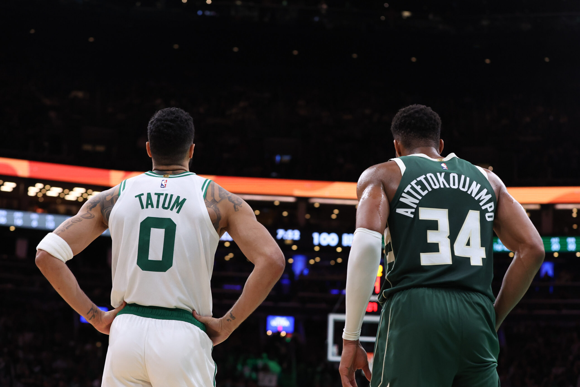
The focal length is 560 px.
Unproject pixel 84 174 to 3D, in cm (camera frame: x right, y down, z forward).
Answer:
(-678, -64, 1853)

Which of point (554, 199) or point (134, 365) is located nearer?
point (134, 365)

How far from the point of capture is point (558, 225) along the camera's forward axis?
1956 centimetres

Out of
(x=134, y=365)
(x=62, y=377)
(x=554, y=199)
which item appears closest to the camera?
(x=134, y=365)

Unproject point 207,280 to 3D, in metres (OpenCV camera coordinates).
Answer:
(-0.42, 0.44, 2.82)

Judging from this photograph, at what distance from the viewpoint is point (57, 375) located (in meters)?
15.5

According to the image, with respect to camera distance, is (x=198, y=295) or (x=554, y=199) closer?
(x=198, y=295)

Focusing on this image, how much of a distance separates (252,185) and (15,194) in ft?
25.0

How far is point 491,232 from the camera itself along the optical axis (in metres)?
2.98

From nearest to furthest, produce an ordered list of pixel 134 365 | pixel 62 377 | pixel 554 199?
1. pixel 134 365
2. pixel 62 377
3. pixel 554 199

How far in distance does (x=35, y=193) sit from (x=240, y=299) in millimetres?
17453

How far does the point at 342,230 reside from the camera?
764 inches

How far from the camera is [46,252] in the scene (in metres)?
2.83

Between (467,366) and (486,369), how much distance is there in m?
0.11

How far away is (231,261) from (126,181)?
17.1 metres

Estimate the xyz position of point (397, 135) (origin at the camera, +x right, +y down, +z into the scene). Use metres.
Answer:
(0.62, -0.33, 3.25)

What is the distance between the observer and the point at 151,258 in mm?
2758

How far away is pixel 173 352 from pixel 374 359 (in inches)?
39.2

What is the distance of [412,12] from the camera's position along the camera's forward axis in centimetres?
2191

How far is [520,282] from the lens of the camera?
3.04 meters

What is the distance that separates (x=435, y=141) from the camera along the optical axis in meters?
3.21

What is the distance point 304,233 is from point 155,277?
16692 mm

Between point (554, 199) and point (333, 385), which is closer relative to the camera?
point (333, 385)
